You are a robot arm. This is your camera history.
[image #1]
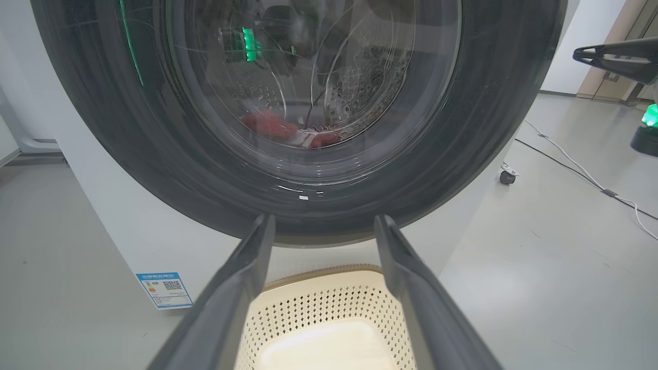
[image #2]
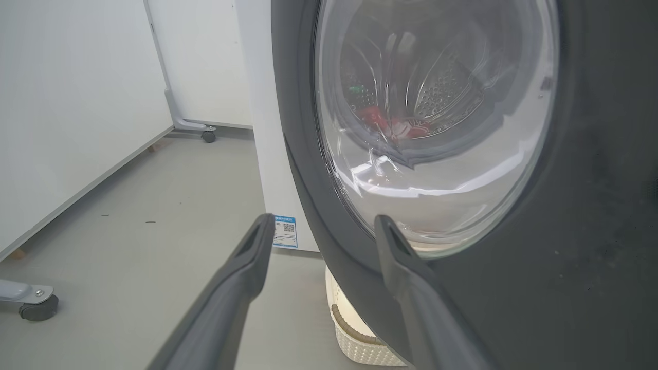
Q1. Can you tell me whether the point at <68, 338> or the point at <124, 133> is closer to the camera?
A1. The point at <68, 338>.

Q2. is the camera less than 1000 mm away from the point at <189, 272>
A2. Yes.

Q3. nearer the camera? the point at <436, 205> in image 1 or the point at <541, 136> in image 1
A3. The point at <436, 205> in image 1.

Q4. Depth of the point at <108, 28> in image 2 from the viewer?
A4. 730 mm.

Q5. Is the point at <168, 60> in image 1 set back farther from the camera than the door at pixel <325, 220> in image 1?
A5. No.

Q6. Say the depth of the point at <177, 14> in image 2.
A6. 836 mm.

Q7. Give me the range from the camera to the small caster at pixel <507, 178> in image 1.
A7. 936 mm.

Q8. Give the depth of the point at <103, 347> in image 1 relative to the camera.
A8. 390 mm.

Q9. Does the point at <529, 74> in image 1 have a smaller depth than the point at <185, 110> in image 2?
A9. Yes.

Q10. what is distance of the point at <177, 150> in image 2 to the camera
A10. 1028 mm.

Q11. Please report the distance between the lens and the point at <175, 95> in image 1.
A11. 249 mm.

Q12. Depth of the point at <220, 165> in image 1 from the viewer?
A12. 286 mm.

